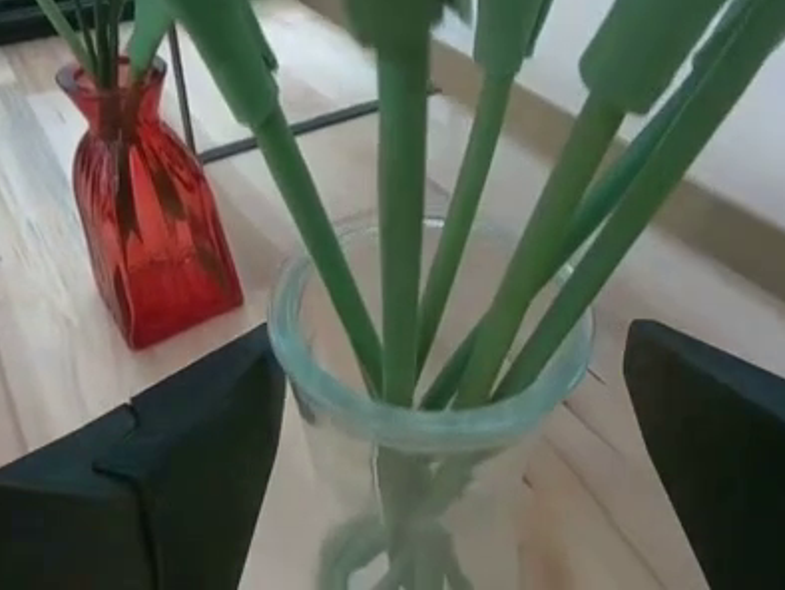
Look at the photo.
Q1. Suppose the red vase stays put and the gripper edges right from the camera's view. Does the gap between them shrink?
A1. No

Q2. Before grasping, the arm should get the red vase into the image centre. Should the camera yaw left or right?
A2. Left

